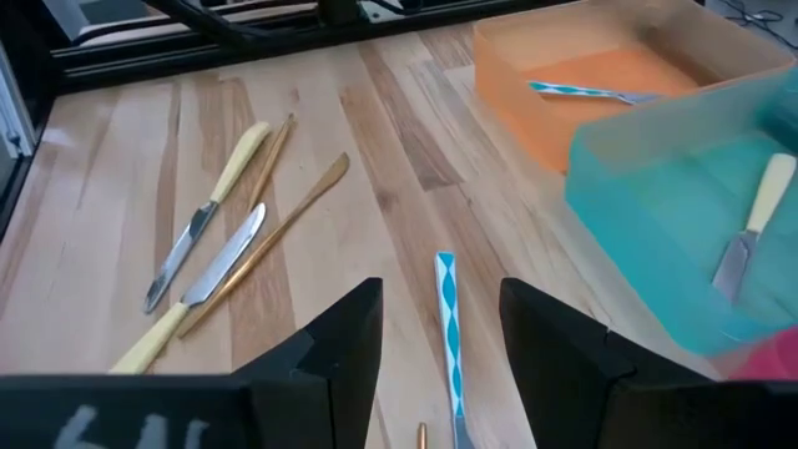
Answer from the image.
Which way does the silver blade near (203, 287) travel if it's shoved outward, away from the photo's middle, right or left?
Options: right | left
left
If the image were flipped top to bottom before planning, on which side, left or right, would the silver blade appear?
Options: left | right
left
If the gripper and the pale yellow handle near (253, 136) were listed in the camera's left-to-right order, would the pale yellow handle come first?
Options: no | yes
yes
